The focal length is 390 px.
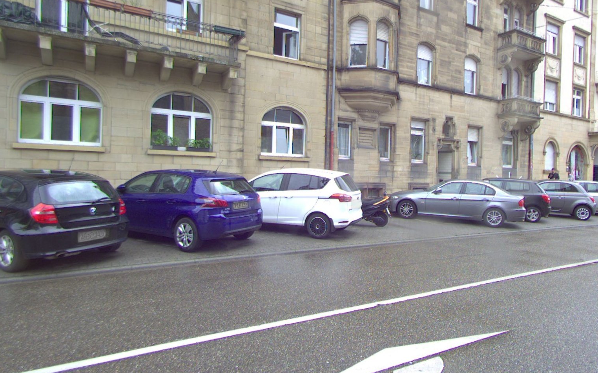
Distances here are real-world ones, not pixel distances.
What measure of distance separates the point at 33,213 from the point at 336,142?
1257cm

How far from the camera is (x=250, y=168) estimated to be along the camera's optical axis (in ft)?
47.8

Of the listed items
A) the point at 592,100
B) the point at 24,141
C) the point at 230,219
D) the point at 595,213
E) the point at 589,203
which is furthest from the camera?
the point at 592,100

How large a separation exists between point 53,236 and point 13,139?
267 inches

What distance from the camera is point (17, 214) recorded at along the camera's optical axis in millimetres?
5707

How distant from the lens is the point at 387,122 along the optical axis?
702 inches

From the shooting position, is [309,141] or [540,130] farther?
[540,130]

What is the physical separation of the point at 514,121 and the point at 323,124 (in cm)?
1356

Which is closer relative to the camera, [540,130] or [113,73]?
[113,73]

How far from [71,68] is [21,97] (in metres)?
1.47

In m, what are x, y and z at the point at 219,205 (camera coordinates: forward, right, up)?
(7.36, -1.48, -0.34)

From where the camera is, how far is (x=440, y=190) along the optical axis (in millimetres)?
12552

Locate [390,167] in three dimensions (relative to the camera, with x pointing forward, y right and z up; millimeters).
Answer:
(17848, 4309, 874)

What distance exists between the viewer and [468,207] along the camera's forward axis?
1223cm

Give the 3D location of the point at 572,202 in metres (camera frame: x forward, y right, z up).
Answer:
(15.13, 11.20, -0.64)

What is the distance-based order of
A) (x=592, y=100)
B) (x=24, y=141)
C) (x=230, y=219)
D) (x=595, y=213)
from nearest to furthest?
(x=230, y=219) < (x=24, y=141) < (x=595, y=213) < (x=592, y=100)

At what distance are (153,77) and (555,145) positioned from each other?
24.9 meters

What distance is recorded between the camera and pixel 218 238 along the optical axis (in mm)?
8464

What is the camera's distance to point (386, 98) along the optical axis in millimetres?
16476

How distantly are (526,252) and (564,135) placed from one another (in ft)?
74.3

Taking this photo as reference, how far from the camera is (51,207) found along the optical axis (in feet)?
19.3

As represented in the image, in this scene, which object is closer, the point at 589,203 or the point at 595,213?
the point at 589,203

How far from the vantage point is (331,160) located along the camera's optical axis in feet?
53.3
